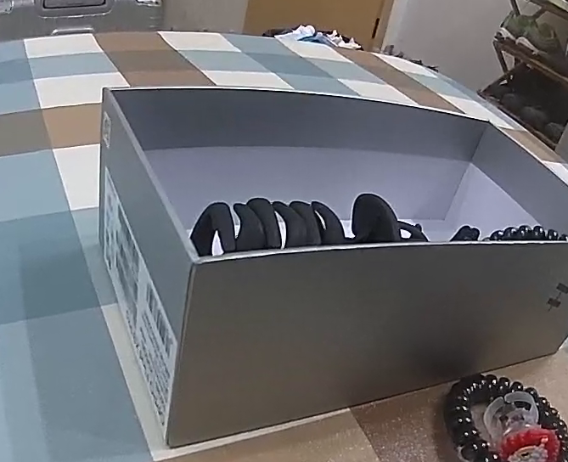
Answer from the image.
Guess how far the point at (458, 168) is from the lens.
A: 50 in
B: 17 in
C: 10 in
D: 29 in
C

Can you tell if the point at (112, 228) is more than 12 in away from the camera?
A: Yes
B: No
B

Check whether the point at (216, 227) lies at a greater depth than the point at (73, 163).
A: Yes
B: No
B

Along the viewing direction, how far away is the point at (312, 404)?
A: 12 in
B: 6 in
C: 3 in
B

